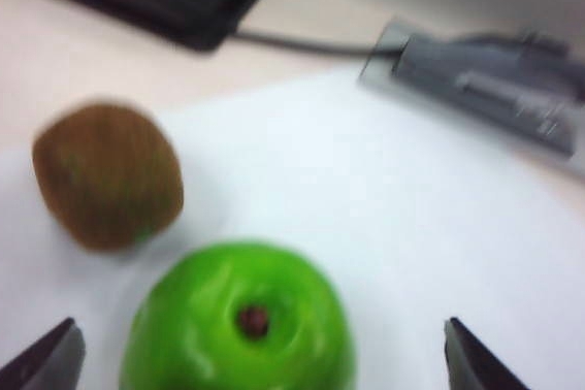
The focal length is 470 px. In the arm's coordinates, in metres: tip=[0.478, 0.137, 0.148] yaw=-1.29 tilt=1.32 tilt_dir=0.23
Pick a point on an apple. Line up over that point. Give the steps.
Apple: at (239, 323)
Going straight down, the gripper lands at: (238, 385)
Offset right in the picture ≈ -0.002 m
Offset up in the picture ≈ 0.016 m
Picture right, in the arm's axes = (cos(yaw), sin(yaw)) = (cos(-1.29), sin(-1.29)) = (0.277, -0.961)
Picture up, in the arm's axes = (-sin(yaw), cos(yaw)) = (0.961, 0.277)
Move = offset right × picture right + offset up × picture up = -0.002 × (0.277, -0.961) + 0.016 × (0.961, 0.277) = (0.015, 0.006) m
New position = tip + move = (0.478, 0.137) + (0.015, 0.006) = (0.493, 0.143) m
Length of the move = √(0.015² + 0.006²) = 0.016 m
Lined up before the move (within 0.02 m)? 0.016 < 0.02, so yes
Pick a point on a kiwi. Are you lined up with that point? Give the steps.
Kiwi: at (106, 172)
Going straight down, the gripper lands at: (238, 385)
Offset right in the picture ≈ -0.060 m
Offset up in the picture ≈ 0.079 m
Picture right, in the arm's axes = (cos(yaw), sin(yaw)) = (cos(-1.29), sin(-1.29)) = (0.277, -0.961)
Picture up, in the arm's axes = (-sin(yaw), cos(yaw)) = (0.961, 0.277)
Move = offset right × picture right + offset up × picture up = -0.060 × (0.277, -0.961) + 0.079 × (0.961, 0.277) = (0.059, 0.080) m
New position = tip + move = (0.478, 0.137) + (0.059, 0.080) = (0.537, 0.217) m
Length of the move = √(0.059² + 0.080²) = 0.099 m
Lined up (within 0.02 m)? 0.099 ≥ 0.02, so no
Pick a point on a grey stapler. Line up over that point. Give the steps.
Grey stapler: at (506, 90)
Going straight down, the gripper lands at: (238, 385)
Offset right in the picture ≈ 0.162 m
Offset up in the picture ≈ 0.211 m
Picture right, in the arm's axes = (cos(yaw), sin(yaw)) = (cos(-1.29), sin(-1.29)) = (0.277, -0.961)
Picture up, in the arm's axes = (-sin(yaw), cos(yaw)) = (0.961, 0.277)
Move = offset right × picture right + offset up × picture up = 0.162 × (0.277, -0.961) + 0.211 × (0.961, 0.277) = (0.248, -0.097) m
New position = tip + move = (0.478, 0.137) + (0.248, -0.097) = (0.726, 0.040) m
Length of the move = √(0.248² + (-0.097)²) = 0.266 m
Lined up before the move (within 0.02 m)? 0.266 ≥ 0.02, so no
